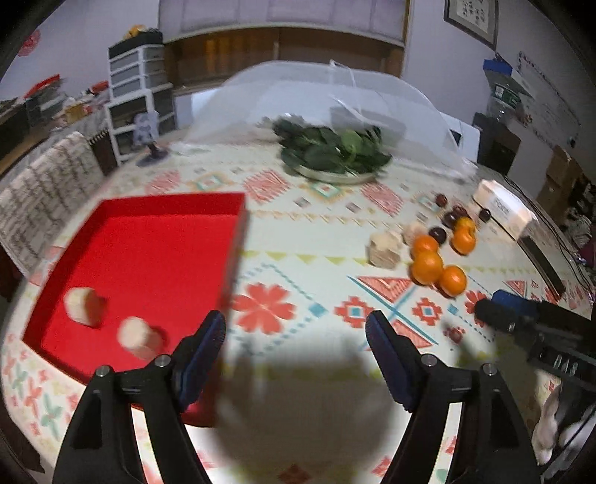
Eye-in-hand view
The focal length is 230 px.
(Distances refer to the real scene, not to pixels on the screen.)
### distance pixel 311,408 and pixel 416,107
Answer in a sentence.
Measured point to point, pixel 311,408 and pixel 416,107 are 594 millimeters apart.

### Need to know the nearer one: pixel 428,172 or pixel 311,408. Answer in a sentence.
In the depth comparison of pixel 428,172 and pixel 311,408, the closer one is pixel 311,408.

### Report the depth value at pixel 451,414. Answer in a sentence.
From the look of it, pixel 451,414 is 123 millimeters from the camera.

